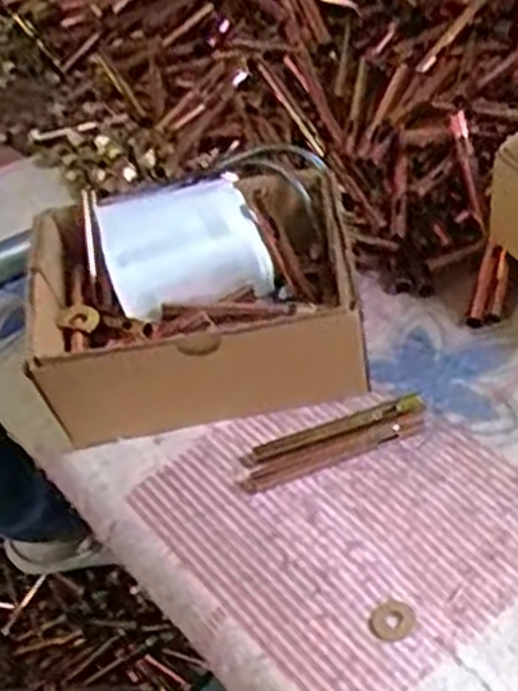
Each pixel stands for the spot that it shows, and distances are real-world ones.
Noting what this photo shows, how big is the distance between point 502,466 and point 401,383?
0.300ft

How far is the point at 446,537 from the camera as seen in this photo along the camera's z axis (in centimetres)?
44.2

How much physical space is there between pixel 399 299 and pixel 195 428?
6.60 inches

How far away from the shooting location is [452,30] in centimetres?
67.5

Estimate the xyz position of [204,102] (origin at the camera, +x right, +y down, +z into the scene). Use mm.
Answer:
(-37, -182, 731)

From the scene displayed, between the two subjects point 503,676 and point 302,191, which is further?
point 302,191

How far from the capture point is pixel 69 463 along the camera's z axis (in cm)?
54.4

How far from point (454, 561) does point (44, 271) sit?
30.0 centimetres

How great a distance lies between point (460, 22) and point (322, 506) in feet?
1.314

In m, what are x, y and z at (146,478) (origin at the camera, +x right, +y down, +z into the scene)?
(-0.064, 0.078, 0.512)

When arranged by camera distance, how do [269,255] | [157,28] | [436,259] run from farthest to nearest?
[157,28], [436,259], [269,255]

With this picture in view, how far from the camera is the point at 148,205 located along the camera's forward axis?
553 millimetres

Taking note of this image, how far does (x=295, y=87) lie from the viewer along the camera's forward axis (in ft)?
2.287

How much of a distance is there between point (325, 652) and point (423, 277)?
0.288m

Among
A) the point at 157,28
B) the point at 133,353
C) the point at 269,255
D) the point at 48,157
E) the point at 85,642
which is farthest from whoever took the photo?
the point at 85,642

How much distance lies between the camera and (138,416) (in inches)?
20.60

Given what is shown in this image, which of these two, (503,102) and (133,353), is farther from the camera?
(503,102)

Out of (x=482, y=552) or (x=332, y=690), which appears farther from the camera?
(x=482, y=552)

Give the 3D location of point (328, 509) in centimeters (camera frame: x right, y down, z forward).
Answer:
(3.7, 8.9, 46.6)

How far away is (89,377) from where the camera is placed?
493mm

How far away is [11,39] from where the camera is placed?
0.913 m

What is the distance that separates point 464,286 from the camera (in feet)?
1.926

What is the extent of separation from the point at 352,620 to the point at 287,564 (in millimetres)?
48
